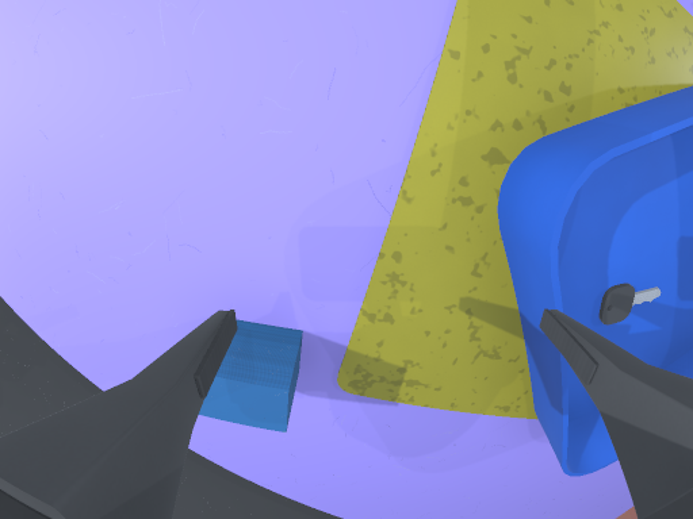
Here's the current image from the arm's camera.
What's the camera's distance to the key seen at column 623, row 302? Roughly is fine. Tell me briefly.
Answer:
I'd estimate 15cm.
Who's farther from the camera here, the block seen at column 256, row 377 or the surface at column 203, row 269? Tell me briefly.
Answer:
I'd go with the surface at column 203, row 269.
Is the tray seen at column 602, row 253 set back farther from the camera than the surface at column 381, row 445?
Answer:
Nope
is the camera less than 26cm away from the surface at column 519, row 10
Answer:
Yep
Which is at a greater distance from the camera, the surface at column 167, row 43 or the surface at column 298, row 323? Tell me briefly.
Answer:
The surface at column 298, row 323 sits farther back.
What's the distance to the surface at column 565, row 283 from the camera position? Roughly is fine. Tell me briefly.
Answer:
Depth: 15cm.
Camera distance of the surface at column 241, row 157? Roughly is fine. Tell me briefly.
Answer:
I'd say 14cm.
